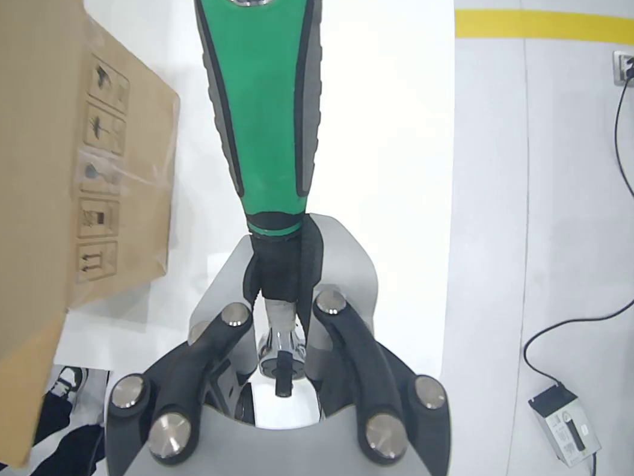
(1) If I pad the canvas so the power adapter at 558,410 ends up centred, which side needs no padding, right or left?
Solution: left
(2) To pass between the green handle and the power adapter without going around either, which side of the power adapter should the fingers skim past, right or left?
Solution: left
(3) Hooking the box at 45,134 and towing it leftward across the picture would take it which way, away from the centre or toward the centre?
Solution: away from the centre
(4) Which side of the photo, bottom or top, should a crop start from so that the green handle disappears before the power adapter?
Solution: top
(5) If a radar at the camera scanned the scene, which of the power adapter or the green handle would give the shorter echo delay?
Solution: the green handle
